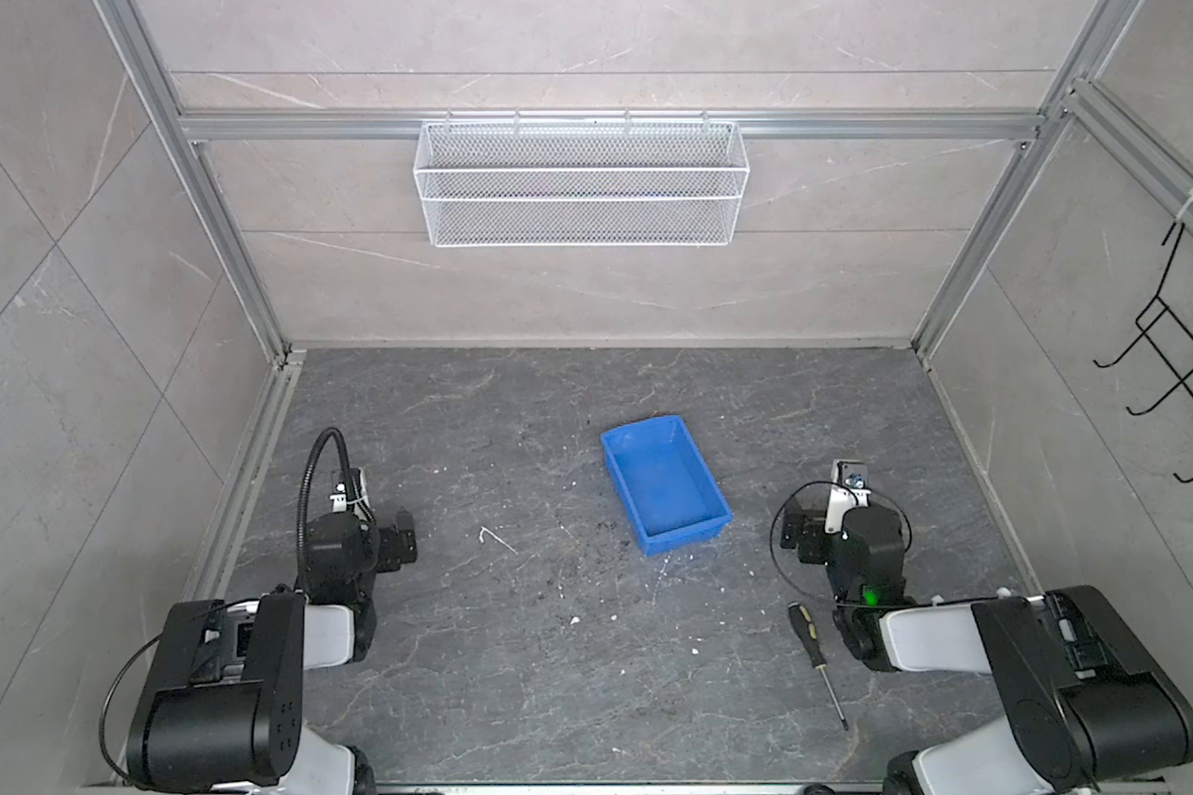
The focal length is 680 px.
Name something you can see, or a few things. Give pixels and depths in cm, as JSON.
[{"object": "blue plastic bin", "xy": [667, 488], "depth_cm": 100.7}]
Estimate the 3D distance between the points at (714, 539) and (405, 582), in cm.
44.3
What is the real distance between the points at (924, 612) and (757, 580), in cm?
32.9
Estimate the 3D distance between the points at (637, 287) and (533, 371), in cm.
23.4
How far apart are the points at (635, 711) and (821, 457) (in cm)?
50.5
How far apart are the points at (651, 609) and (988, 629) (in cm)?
47.3
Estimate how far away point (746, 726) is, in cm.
82.5
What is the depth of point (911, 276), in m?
1.168
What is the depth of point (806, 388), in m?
1.177
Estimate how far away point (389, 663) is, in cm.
87.7
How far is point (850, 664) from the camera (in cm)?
87.2
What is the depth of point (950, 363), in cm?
127.7
